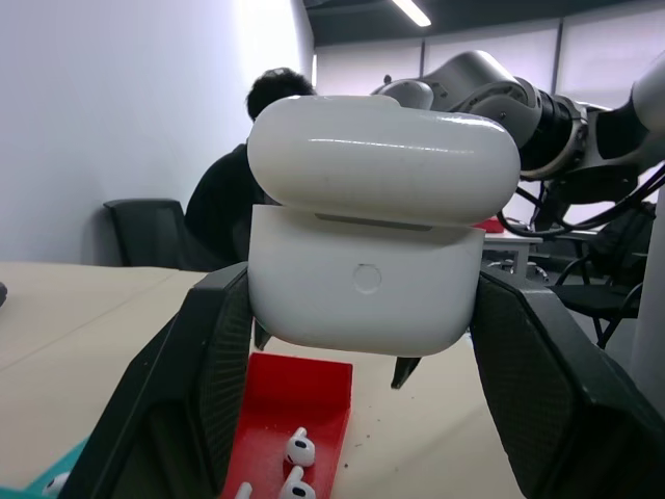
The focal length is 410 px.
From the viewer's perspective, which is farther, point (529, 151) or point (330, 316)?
point (529, 151)

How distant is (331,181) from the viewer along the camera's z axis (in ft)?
0.25

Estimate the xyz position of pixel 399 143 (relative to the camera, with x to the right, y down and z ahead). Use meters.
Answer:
(0.013, -0.020, 0.076)

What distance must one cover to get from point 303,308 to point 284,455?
0.20 metres

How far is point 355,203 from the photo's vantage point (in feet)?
0.26

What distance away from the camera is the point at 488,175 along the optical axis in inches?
2.98

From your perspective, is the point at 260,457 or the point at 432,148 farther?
the point at 260,457

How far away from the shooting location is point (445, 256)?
86mm

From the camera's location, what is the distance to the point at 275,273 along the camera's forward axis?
88 mm

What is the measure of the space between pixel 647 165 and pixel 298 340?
33.6 cm

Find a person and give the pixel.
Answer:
(233,197)

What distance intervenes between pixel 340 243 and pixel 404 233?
0.01 metres

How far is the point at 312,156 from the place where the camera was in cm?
7.5

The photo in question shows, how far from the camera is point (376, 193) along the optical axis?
0.254ft

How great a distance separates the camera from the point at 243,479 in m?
0.23

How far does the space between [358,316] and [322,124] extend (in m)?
0.04

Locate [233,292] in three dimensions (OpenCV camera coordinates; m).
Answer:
(-0.019, 0.008, 0.081)
